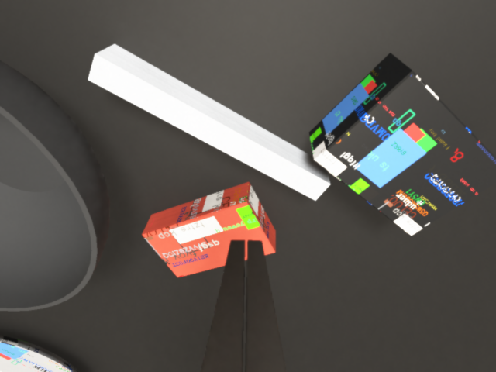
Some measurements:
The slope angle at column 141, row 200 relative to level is 0 degrees.
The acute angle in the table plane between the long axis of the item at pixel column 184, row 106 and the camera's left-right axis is 30 degrees.
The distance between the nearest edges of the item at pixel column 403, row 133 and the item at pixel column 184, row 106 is 1 centimetre.
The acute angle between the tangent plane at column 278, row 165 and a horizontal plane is 0 degrees.
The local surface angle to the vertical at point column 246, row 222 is 90 degrees.
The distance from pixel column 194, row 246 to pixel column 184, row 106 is 10 centimetres.
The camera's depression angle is 55 degrees.
